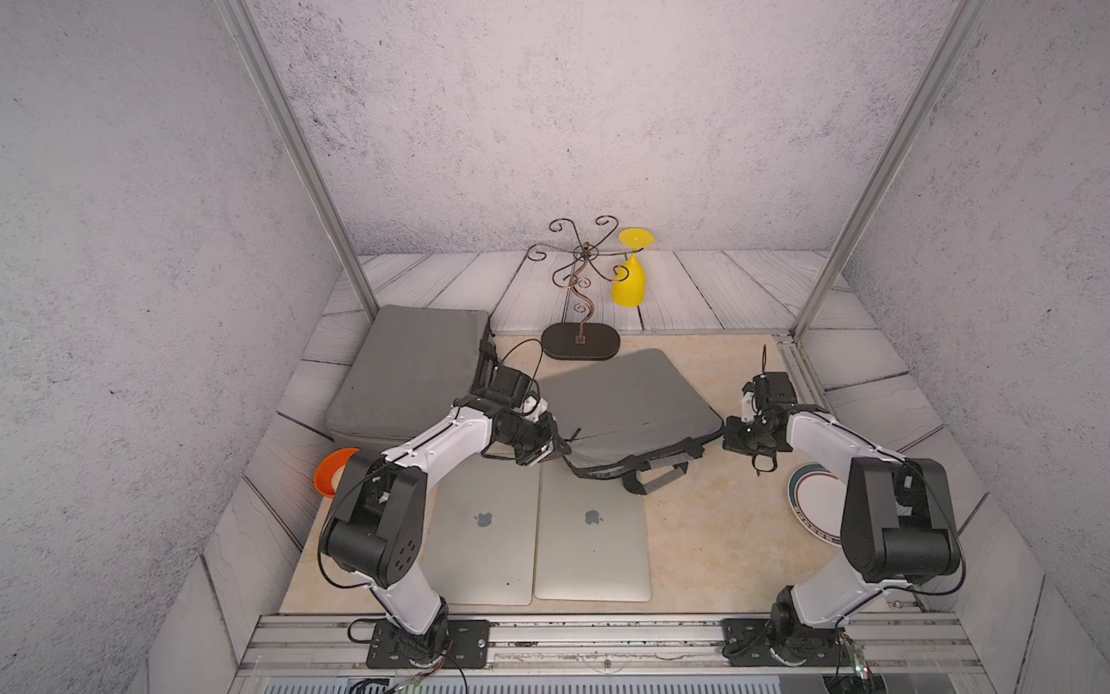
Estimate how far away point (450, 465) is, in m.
0.575
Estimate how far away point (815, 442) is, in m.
0.617
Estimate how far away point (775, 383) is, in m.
0.770
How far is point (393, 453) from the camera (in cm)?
51.4
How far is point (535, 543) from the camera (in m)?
0.849
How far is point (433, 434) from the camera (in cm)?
57.1
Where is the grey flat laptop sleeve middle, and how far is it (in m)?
(398, 380), 1.027 m
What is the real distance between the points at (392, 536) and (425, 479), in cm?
6.5
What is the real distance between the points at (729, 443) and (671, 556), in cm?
24.5
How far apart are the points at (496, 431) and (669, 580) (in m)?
0.446
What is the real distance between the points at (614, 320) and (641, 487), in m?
0.510
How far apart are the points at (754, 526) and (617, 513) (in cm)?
27.6
